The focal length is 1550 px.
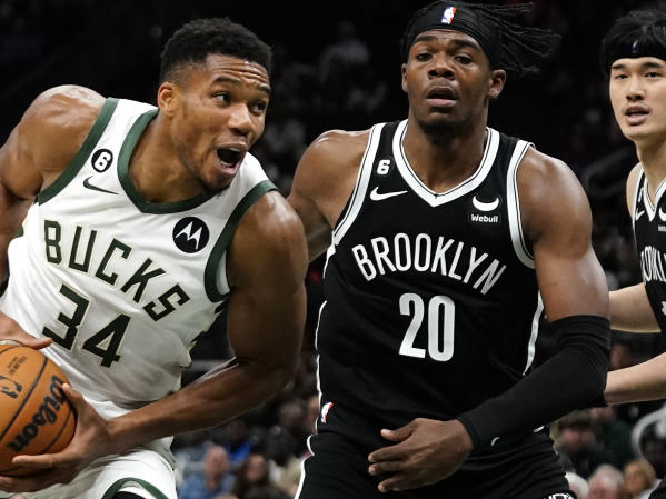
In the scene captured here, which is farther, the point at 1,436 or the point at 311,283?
the point at 311,283

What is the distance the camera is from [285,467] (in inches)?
440

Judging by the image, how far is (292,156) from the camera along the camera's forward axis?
56.1 ft

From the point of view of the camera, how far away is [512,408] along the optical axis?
13.8 feet

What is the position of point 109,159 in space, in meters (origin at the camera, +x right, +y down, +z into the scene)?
(-0.66, -0.27, 4.64)

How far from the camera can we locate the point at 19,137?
4808 mm

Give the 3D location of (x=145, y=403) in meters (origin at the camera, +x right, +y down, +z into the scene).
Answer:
(-0.58, 0.48, 4.81)

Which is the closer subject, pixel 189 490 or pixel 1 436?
pixel 1 436

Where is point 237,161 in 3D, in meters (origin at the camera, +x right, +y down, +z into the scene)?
(-0.28, -0.25, 4.51)

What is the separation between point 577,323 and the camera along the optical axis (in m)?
4.40

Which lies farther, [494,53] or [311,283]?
[311,283]

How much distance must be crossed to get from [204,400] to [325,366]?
39cm

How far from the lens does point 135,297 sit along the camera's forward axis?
459cm

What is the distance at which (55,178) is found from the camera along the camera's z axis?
471cm

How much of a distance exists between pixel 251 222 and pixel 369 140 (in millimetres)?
495

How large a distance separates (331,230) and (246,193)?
35 centimetres

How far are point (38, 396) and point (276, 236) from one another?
2.69ft

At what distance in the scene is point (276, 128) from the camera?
17.8m

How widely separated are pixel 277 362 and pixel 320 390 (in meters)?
0.19

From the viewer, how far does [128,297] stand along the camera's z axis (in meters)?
4.59

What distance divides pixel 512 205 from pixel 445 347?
18.2 inches
